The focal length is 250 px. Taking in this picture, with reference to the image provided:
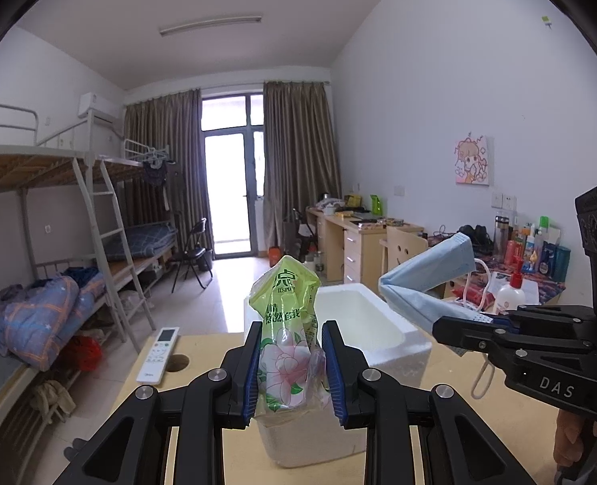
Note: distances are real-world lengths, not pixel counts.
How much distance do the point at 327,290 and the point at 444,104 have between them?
5.618ft

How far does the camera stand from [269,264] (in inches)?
133.89

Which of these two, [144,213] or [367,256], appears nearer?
[367,256]

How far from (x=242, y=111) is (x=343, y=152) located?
5.530 feet

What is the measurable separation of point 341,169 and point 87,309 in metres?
3.44

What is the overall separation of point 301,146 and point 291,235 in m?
1.35

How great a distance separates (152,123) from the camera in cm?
299.0

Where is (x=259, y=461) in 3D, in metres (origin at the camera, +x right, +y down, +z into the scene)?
(-0.047, 0.265, 0.209)

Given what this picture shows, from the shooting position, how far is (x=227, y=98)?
3.31 m

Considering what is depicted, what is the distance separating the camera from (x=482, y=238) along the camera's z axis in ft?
3.44

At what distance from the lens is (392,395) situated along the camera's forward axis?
0.06 metres

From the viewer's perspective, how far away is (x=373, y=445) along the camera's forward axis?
4.6 cm

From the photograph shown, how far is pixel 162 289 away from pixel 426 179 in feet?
9.67

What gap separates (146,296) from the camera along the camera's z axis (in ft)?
7.61

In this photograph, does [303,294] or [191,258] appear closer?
[303,294]

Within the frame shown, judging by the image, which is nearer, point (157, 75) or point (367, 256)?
point (367, 256)

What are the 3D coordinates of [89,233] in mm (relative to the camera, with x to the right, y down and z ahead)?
(-2594, -190, 2261)

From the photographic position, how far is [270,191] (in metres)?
3.54

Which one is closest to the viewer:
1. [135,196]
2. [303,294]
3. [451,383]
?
[303,294]

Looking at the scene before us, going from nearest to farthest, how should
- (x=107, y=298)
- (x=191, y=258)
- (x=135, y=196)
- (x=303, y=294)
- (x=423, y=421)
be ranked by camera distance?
(x=423, y=421) < (x=303, y=294) < (x=107, y=298) < (x=191, y=258) < (x=135, y=196)

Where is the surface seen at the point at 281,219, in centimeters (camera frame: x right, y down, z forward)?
(-23.8, -33.9, 355.5)

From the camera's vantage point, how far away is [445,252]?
6.71 inches

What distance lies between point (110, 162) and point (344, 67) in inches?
121.84
